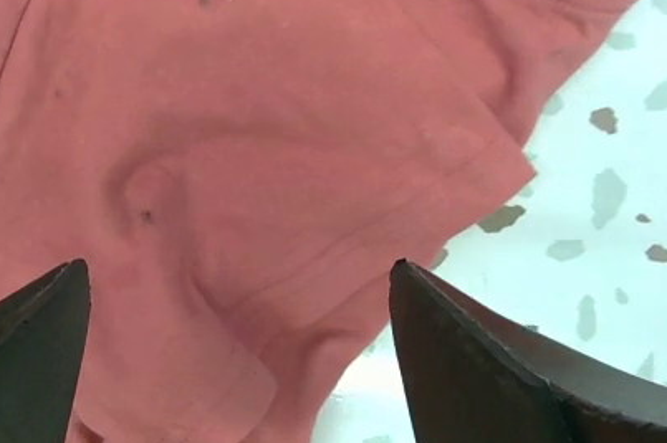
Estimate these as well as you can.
| the salmon-red t-shirt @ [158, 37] L-R distance from jaws | Left by 0.03 meters. |
| forward gripper travel left to the salmon-red t-shirt | 0.11 meters. |
